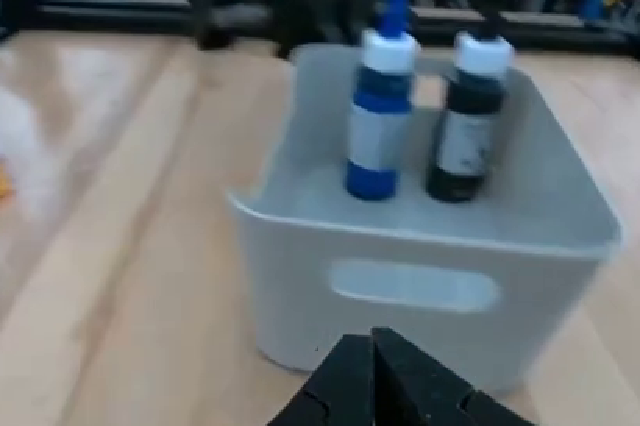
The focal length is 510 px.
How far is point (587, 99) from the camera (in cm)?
49.1
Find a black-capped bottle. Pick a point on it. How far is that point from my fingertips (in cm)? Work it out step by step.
Where the fingertips would meet: at (370, 347), depth: about 10.9 cm
Black-capped bottle: at (462, 166), depth: about 30.4 cm
Ahead = object depth - fingertip depth = 30.4 - 10.9 = 19.5 cm
Right of the fingertips: about 7.4 cm
Down from the fingertips: about -7.6 cm
Total distance = sqrt(ahead^2 + right^2 + down^2) = sqrt(19.5^2 + 7.4^2 + (-7.6)^2) = 22.2 cm
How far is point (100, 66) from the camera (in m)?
0.492
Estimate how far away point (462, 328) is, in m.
0.185
